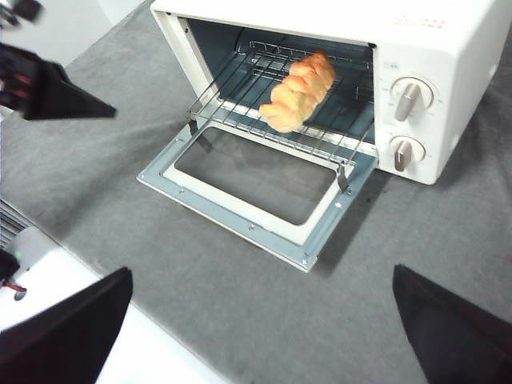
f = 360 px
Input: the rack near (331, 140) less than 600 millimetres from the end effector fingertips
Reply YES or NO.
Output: YES
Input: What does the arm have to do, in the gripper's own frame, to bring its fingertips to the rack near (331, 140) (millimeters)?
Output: right: 88 millimetres, down: 34 millimetres, forward: 348 millimetres
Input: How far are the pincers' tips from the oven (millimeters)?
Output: 251 millimetres
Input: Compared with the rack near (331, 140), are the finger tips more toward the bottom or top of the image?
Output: bottom
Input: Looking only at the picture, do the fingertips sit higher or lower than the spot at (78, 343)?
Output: higher
